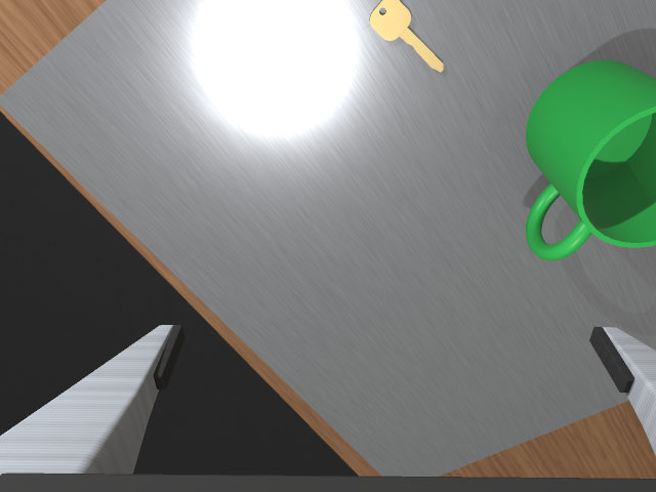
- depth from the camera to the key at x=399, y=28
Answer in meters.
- about 0.309 meters
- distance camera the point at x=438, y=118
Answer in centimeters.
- about 34.0 centimeters
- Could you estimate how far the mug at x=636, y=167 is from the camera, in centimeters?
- about 33.8 centimeters
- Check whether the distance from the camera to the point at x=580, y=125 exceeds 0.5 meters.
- no
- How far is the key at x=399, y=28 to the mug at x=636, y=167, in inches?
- about 7.0 inches
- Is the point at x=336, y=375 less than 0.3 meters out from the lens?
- no
